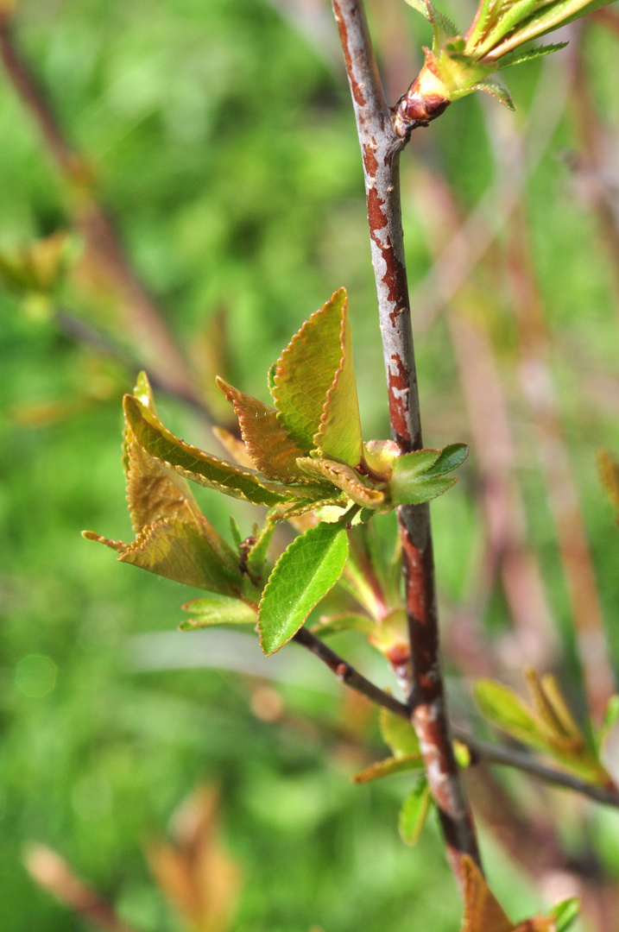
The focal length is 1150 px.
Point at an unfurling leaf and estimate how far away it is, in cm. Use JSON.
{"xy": [205, 462], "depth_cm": 15.6}
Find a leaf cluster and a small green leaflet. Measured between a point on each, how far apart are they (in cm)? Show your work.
Leaf cluster: pixel (277, 478), depth: about 16.1 cm
Small green leaflet: pixel (320, 385), depth: about 15.4 cm
Offset in the image plane: about 1.4 cm
Depth offset = 16.1 - 15.4 = 0.7 cm
Straight-line distance = sqrt(offset in the image plane^2 + depth offset^2) = sqrt(1.4^2 + 0.7^2) = 1.6 cm
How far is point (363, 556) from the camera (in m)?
0.189
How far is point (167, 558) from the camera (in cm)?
16.1
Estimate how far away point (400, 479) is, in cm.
15.7
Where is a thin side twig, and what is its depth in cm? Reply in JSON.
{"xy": [350, 674], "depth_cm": 17.1}
